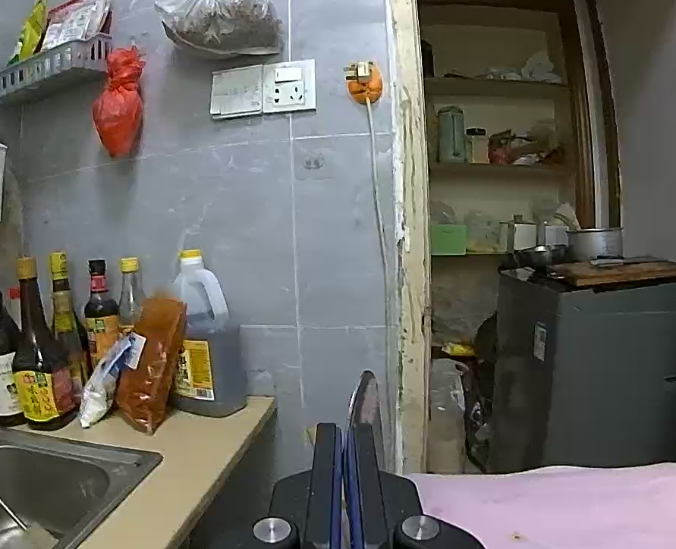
depth of the spot at (535, 86): 1835 mm
z offset the spot at (629, 49) from the spot at (664, 303): 343 mm
the spot at (442, 130) vs the spot at (113, 145) depth delta: 1258 mm
